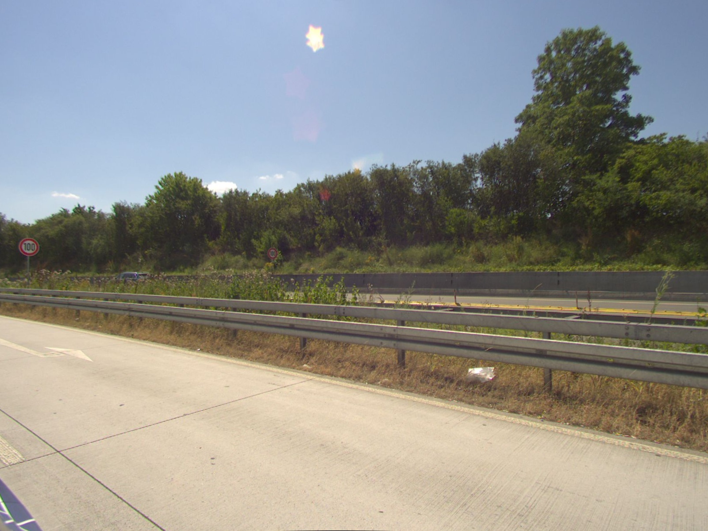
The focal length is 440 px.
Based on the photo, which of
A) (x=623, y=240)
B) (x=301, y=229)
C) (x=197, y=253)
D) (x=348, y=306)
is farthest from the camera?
(x=197, y=253)

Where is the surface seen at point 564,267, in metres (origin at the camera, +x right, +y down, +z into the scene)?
(9.28, 0.06, 19.76)

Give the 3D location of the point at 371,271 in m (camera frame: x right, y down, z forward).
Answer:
(0.96, 0.34, 24.67)

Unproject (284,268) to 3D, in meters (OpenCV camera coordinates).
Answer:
(-4.46, 0.20, 28.22)

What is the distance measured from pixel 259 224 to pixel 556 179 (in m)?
22.0

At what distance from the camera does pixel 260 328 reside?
25.6 ft

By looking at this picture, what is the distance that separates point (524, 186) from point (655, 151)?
5.68 metres

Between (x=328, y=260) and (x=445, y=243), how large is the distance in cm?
779

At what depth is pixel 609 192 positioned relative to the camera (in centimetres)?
2052

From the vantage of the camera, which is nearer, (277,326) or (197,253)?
(277,326)

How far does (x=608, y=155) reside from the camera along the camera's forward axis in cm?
2103

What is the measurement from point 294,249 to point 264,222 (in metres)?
5.16

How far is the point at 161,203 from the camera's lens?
42.3m

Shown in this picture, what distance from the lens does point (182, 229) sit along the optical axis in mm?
39732

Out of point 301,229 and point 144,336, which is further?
point 301,229

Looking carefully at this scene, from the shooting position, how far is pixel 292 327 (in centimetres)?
740

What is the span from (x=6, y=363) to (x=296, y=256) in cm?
2407

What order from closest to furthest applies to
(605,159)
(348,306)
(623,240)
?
(348,306), (623,240), (605,159)

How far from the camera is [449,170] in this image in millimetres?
27383

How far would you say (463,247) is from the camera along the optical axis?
2401cm

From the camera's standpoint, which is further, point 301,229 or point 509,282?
point 301,229

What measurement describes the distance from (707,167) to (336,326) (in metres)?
18.8

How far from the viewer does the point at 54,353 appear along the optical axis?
8401 mm
